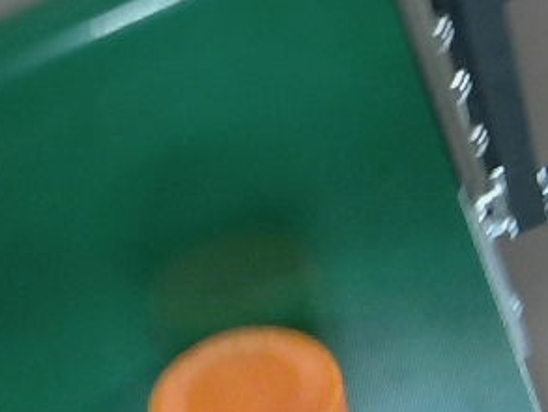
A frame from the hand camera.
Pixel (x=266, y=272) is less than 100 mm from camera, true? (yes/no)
no
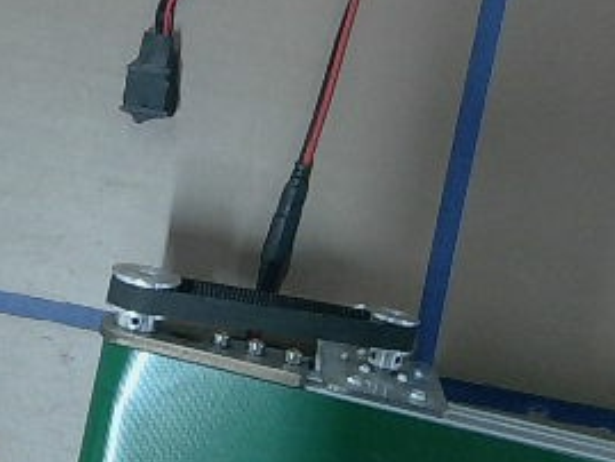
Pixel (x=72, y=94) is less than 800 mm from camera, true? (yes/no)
yes
